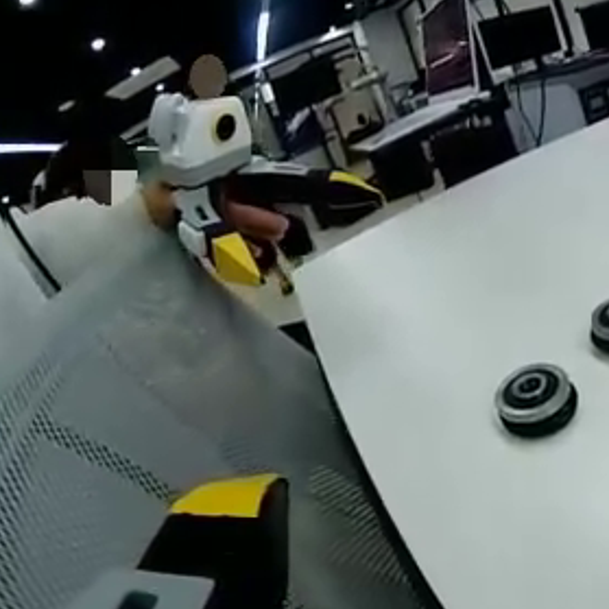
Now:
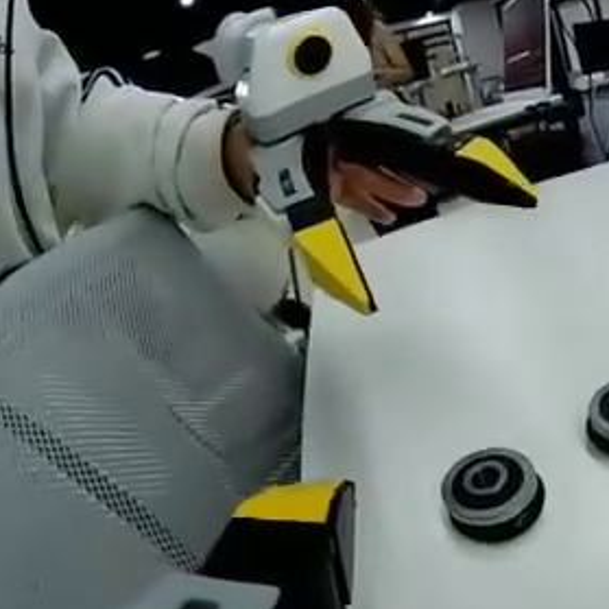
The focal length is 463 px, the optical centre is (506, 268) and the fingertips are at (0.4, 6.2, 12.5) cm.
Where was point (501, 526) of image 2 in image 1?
[545, 421]
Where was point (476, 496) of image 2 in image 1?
[523, 399]
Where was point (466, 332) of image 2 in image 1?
[458, 294]
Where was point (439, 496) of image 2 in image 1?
[492, 404]
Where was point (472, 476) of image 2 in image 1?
[519, 385]
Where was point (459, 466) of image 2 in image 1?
[508, 379]
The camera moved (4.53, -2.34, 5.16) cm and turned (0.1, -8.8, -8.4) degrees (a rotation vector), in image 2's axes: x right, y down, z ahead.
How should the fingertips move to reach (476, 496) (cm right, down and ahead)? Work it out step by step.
Same point in image 1: (523, 399)
Lens distortion: large, but it mostly cancels out here
With the camera's turn undone = (523, 399) rotated by (-0.1, 8.8, 8.4) degrees = (575, 408)
Parallax in x = 575 − 476 = 99 px
Pixels from centre = 575 − 506 = 69 px
Depth = (focal length × move right − pixels from centre × move ahead) ÷ parallax = (463 × 4.53 − 69 × 5.16) ÷ 99 = (2097.39 − 356.04) ÷ 99 = 1741.35 ÷ 99 = 17.6 cm
Right of the camera ≈ -1.2 cm
Down from the camera ≈ 9.5 cm
Offset = (right, down, depth) − fingertips = (-1.2, 9.5, 17.6) − (0.4, 6.2, 12.5) = (-1.6, 3.3, 5.1) cm
Would the fingertips close on that exact spot? no
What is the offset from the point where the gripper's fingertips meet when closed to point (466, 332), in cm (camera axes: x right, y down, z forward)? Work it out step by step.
Same point in image 1: (458, 294)
Lens distortion: small
With the camera's turn undone = (458, 294) rotated by (-0.1, 8.8, 8.4) degrees = (526, 293)
Parallax in x = 526 − 466 = 60 px
Pixels from centre = 526 − 506 = 20 px
Depth = (focal length × move right − pixels from centre × move ahead) ÷ parallax = (463 × 4.53 − 20 × 5.16) ÷ 60 = (2097.39 − 103.2) ÷ 60 = 1994.19 ÷ 60 = 33.2 cm
Right of the camera = (x − centre x) × depth ÷ focal length = (466 − 506) × 33.2 ÷ 463 = -2.9 cm
Down from the camera = (y − centre y) × depth ÷ focal length = (332 − 268) × 33.2 ÷ 463 = 4.6 cm
Offset = (right, down, depth) − fingertips = (-2.9, 4.6, 33.2) − (0.4, 6.2, 12.5) = (-3.3, -1.6, 20.7) cm
Would the fingertips close on that exact spot? no
